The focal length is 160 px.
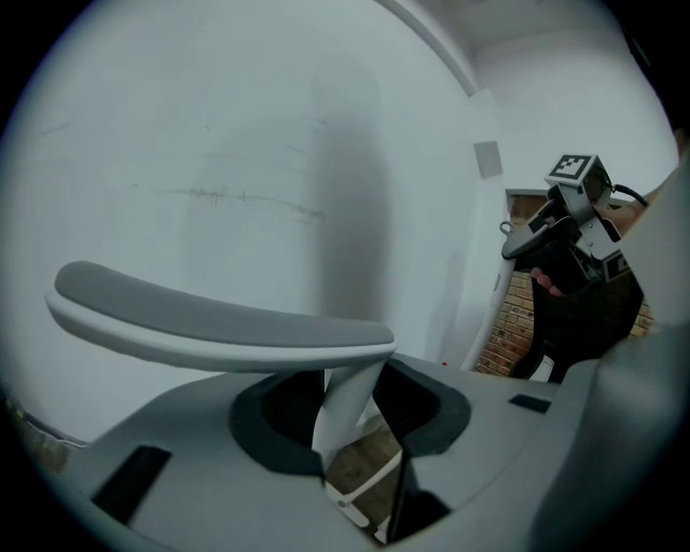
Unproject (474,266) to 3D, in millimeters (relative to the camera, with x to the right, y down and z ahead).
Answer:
(778, -44, 834)

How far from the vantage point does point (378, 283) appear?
17.53 inches

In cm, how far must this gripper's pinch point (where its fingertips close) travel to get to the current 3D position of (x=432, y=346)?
88.2

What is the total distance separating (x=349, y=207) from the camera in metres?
0.349

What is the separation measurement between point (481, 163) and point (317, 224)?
1.147 meters

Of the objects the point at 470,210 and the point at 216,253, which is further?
the point at 470,210

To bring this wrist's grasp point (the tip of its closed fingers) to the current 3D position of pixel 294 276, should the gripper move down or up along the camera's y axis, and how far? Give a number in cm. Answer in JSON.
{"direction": "up", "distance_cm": 4.8}

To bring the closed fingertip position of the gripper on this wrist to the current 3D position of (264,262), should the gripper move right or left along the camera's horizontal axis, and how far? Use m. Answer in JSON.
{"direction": "left", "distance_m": 0.157}

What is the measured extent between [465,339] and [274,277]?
1118 millimetres

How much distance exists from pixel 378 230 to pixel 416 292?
294 mm

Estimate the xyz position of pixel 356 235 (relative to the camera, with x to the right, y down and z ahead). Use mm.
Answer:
(24, -90, 374)

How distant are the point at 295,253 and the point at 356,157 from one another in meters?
0.260

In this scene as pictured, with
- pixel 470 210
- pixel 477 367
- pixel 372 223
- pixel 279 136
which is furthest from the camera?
pixel 477 367

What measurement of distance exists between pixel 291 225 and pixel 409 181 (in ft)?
1.229

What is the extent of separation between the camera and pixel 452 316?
0.843 metres

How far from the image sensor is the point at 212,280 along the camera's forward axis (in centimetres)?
23.4

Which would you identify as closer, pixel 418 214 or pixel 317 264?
pixel 317 264

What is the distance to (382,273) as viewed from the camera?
1.458 feet

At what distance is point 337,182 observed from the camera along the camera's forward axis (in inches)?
12.66

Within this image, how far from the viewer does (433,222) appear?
21.31 inches

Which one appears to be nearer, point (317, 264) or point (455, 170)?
point (317, 264)

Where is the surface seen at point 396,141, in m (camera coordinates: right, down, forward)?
(0.143, -0.378, 0.378)

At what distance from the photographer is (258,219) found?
25.8cm

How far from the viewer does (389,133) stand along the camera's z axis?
36.1 centimetres

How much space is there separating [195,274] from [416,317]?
26.64 inches

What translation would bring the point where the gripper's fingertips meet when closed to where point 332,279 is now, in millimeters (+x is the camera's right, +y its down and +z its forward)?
(-38, -41, 254)

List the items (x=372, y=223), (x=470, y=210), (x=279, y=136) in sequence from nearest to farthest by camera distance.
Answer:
(x=279, y=136) → (x=372, y=223) → (x=470, y=210)
